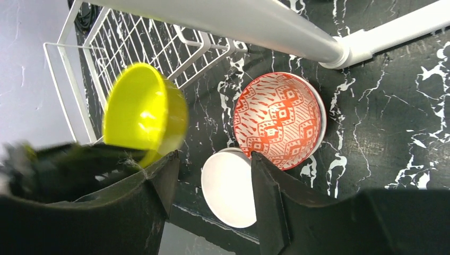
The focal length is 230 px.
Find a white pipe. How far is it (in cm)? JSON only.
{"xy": [429, 19], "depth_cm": 21.4}
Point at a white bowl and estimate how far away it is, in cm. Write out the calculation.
Position in the image: (227, 188)
Opposite edges: (223, 151), (231, 226)
Size in pixels = sqrt((231 - 223)^2 + (226 - 151)^2) = 75 px
Physical size ≈ 11.2 cm
Depth = focal length * physical size / size in pixels = 230 * 11.2 / 75 = 34.3 cm
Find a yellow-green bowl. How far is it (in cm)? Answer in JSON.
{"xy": [146, 111], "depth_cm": 28.3}
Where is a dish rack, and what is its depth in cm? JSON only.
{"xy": [128, 38], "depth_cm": 54.8}
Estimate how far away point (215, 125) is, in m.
0.432
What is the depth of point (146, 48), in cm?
51.4
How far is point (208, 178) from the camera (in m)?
0.352
